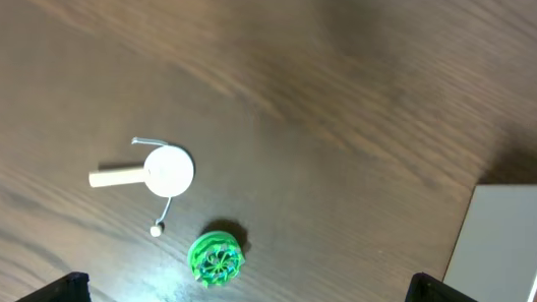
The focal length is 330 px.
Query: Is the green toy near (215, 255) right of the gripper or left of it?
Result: Left.
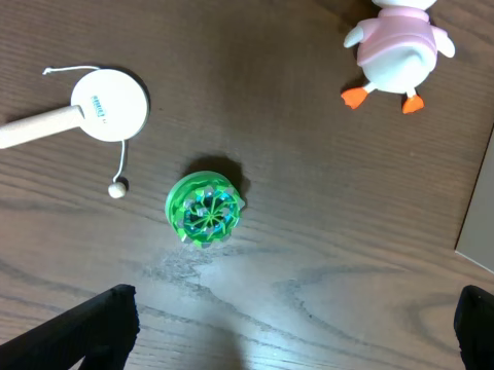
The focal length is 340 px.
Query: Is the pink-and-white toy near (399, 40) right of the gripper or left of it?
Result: Right.
